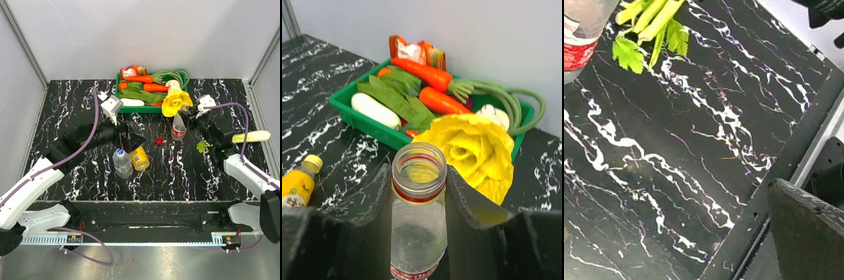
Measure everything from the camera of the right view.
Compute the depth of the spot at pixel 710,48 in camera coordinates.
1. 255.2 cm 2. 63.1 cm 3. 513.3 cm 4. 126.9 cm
2.
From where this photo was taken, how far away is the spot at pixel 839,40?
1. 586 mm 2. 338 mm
2.
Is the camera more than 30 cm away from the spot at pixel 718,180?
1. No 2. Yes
2.
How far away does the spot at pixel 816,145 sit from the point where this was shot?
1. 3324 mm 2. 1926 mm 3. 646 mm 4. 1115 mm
3.
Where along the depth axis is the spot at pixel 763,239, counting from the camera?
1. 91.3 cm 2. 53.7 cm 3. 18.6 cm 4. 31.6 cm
2.
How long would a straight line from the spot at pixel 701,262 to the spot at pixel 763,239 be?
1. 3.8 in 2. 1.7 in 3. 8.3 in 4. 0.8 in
1.
